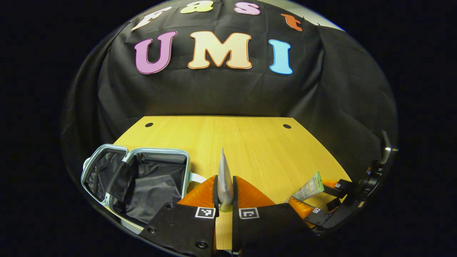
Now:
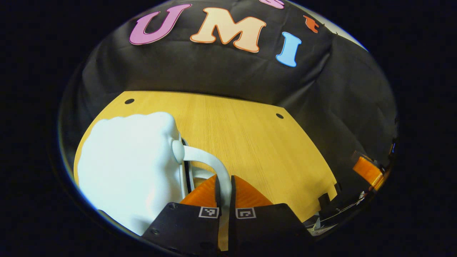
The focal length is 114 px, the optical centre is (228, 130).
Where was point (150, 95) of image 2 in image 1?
[166, 119]
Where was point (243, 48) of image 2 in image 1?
[237, 67]
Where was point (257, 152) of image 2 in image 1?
[257, 163]
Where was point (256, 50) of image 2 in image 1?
[249, 65]
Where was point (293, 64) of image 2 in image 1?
[289, 71]
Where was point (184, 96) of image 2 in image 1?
[195, 118]
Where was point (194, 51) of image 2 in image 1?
[194, 77]
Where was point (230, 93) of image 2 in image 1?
[236, 111]
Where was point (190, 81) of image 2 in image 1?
[198, 105]
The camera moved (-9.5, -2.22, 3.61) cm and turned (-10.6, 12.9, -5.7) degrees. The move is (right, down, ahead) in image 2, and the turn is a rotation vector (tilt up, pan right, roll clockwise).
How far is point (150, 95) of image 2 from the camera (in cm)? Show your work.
Match in image 1: (166, 119)
Lens distortion: too large to triangulate
Depth ≈ 48.0 cm
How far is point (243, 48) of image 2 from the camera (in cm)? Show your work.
Match in image 1: (237, 67)
Lens distortion: too large to triangulate
Depth ≈ 40.7 cm
